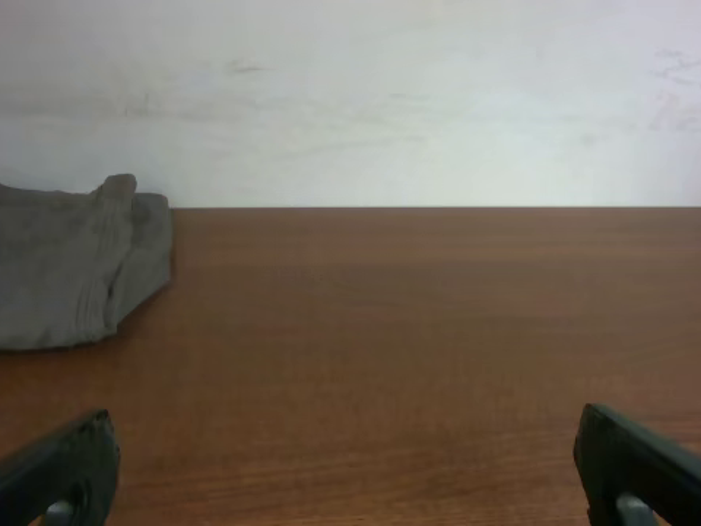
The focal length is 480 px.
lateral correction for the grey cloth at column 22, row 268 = left
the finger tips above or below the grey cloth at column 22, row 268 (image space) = below
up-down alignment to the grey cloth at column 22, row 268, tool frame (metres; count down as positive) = 0.114
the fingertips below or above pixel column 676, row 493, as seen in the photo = above
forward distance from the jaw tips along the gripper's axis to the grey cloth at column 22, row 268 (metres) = 0.301
